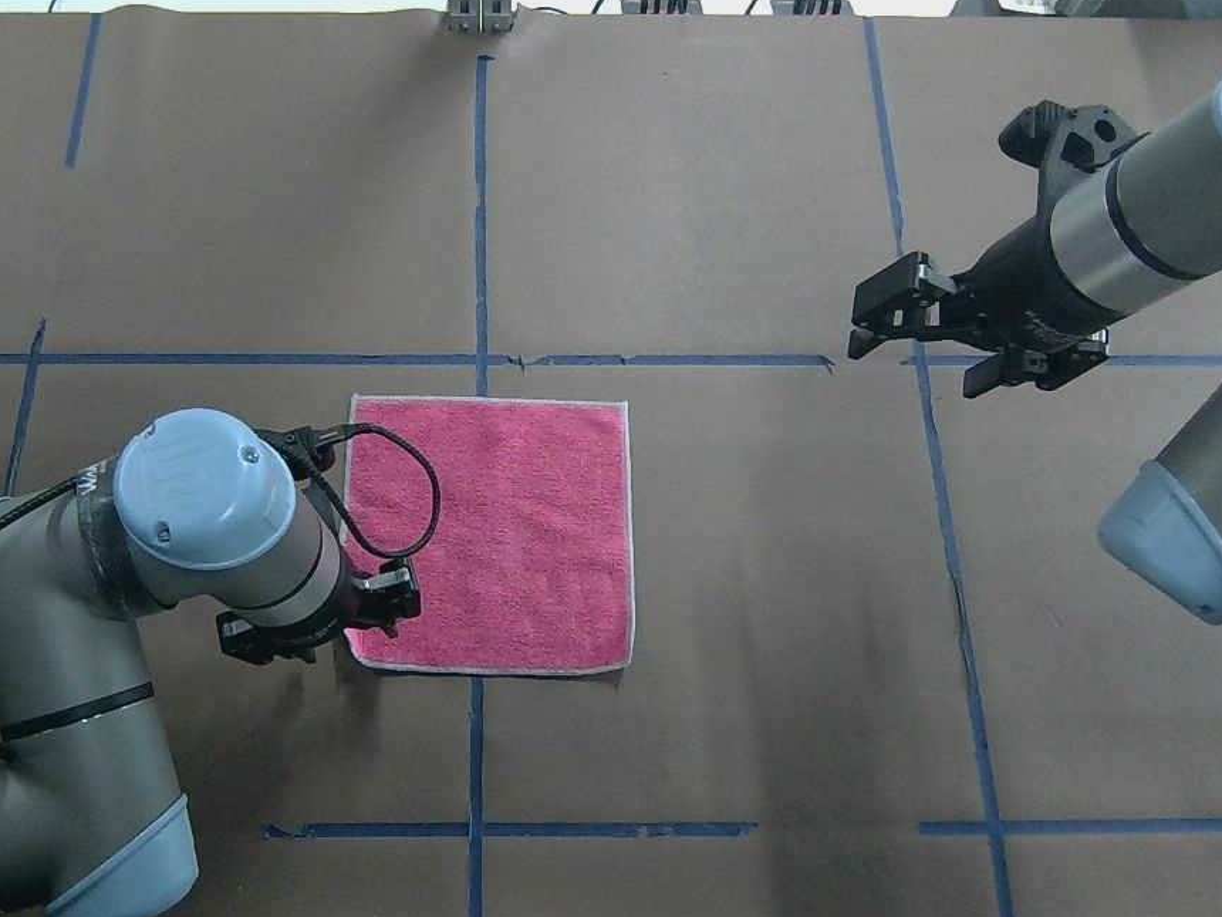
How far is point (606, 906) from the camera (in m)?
0.738
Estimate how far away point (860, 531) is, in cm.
84.6
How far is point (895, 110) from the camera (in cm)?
99.4
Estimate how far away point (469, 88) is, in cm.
100.6
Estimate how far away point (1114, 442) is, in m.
0.869
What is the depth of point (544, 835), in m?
0.758
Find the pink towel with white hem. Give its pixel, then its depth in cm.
(525, 565), 82.9 cm
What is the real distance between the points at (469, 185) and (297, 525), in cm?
54.9
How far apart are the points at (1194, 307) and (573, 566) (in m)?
0.636
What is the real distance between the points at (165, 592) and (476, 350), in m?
0.460
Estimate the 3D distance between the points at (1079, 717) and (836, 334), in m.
0.375
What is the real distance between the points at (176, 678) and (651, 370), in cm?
48.1
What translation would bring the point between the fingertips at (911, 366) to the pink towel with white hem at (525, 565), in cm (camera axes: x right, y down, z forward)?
-27.1, 15.2, 12.4
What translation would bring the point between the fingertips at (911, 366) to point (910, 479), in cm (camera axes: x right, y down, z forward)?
6.2, 8.1, 15.4
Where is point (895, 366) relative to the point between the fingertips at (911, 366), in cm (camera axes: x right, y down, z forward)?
6.5, -2.2, 19.3
